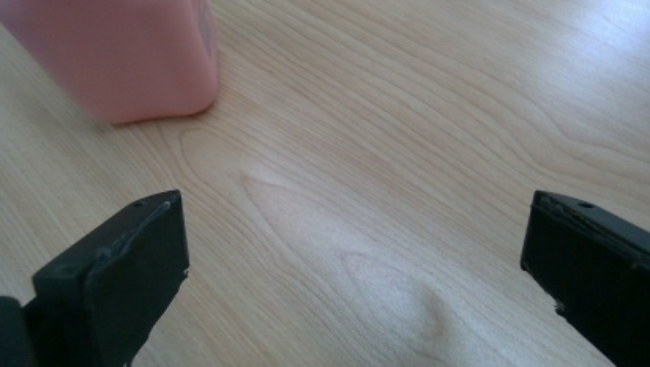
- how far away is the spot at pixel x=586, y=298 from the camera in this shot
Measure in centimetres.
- 7.0 cm.
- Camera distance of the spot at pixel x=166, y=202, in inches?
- 3.1 in.
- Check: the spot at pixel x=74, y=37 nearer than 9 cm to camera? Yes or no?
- No.
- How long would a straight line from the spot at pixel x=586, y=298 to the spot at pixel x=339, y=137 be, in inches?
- 4.6 in.
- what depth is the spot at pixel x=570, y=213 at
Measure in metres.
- 0.074 m.
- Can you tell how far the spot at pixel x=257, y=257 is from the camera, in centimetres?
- 13.7 cm.
